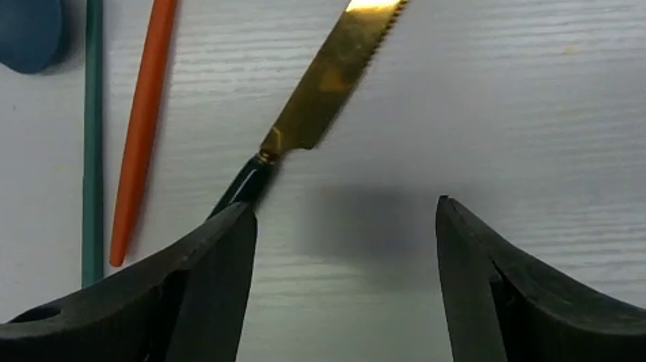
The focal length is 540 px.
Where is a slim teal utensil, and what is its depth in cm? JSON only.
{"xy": [94, 144], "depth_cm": 19.1}
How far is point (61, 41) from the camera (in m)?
0.178
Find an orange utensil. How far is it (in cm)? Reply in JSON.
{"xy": [139, 153], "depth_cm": 18.8}
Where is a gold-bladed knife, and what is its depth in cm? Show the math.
Position in the image: (329, 80)
Endpoints: (330, 33), (370, 59)
Apparent size = √((370 - 330)² + (59 - 33)²) = 48 px
True size ≈ 1.6 cm
Depth = focal length · true size / apparent size = 540 · 1.6 / 48 = 18.0 cm
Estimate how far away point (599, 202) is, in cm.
17.5
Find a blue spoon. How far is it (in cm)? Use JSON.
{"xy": [22, 33], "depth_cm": 18.1}
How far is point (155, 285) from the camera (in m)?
0.087
